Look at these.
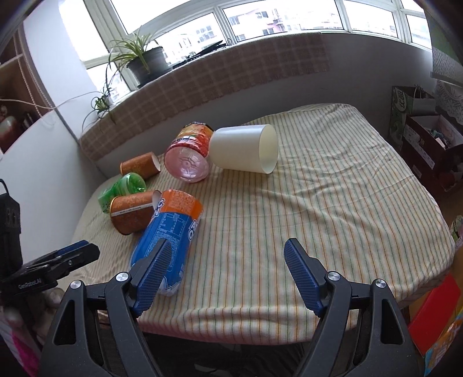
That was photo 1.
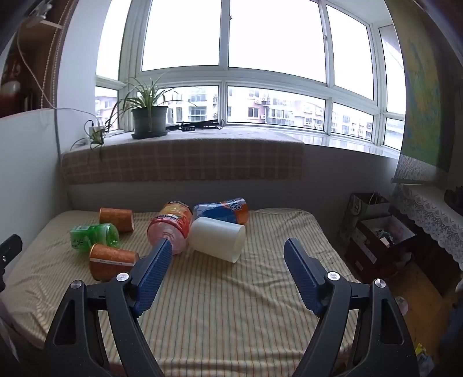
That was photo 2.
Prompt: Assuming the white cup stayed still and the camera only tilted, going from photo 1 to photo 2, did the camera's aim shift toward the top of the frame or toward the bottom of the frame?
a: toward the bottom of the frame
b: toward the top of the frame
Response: b

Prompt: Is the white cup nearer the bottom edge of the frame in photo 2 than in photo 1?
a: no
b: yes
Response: b

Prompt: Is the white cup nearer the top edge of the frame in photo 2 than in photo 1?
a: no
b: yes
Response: a

